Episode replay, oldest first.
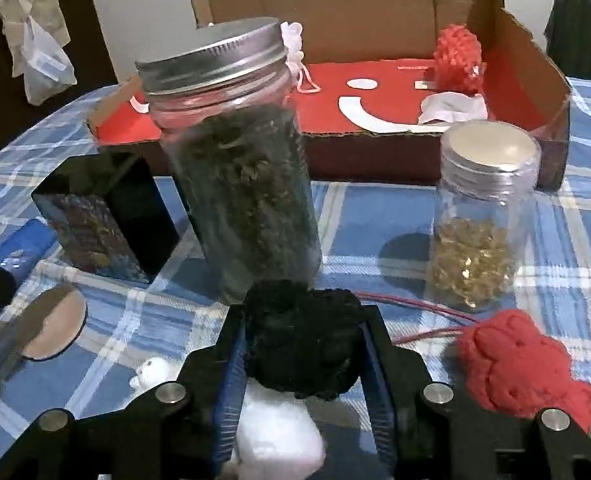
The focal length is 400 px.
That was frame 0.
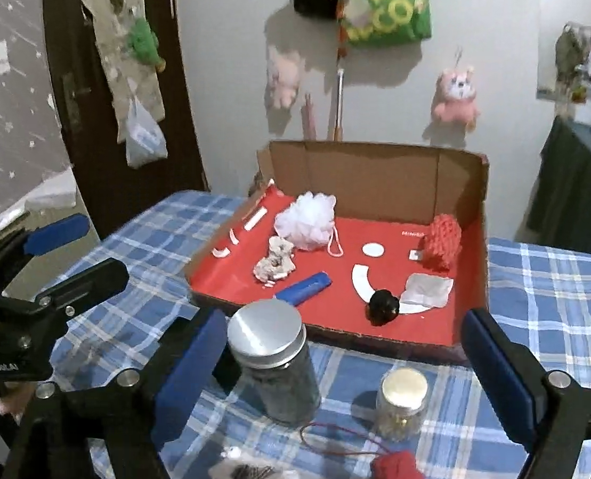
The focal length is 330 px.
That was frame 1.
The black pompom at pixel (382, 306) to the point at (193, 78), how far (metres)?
1.753 meters

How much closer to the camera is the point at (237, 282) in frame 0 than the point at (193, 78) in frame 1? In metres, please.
1.456 meters

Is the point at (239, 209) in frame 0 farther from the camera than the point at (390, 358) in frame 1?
no

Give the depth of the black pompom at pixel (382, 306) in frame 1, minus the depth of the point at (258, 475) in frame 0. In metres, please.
0.245 meters

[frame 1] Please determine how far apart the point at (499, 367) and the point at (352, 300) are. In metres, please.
0.335 meters

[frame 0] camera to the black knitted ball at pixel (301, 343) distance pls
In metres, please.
0.104 meters

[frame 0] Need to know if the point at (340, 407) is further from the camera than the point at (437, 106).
no

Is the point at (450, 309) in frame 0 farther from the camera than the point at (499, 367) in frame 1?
yes

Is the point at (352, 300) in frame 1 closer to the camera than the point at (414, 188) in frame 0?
no

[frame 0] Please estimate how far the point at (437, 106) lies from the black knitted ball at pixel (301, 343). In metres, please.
0.264 meters

